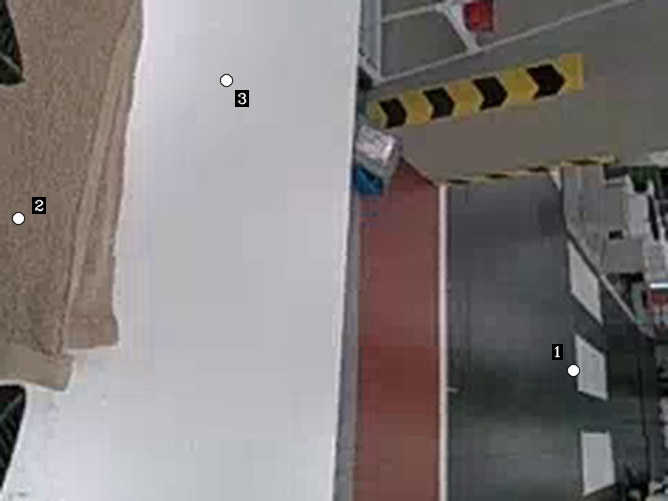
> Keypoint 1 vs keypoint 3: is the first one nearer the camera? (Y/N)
N
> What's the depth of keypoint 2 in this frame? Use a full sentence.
Keypoint 2 appears at a camera distance of 0.24 m.
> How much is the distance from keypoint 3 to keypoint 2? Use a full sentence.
Keypoint 2 lies at a distance from keypoint 3 of about 0.20 m.
